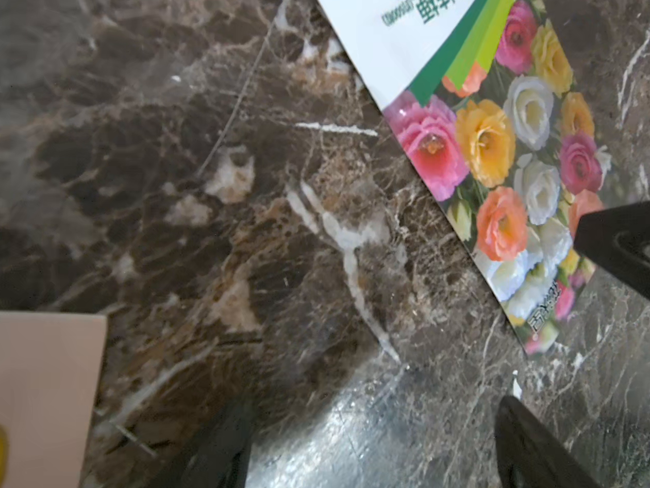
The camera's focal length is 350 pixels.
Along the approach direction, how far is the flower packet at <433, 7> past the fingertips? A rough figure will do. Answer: About 0.10 m along the axis.
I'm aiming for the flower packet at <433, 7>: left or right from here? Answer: The answer is right.
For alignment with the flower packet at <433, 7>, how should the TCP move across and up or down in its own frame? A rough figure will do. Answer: Shift 0.03 m to the right and 0.10 m up.
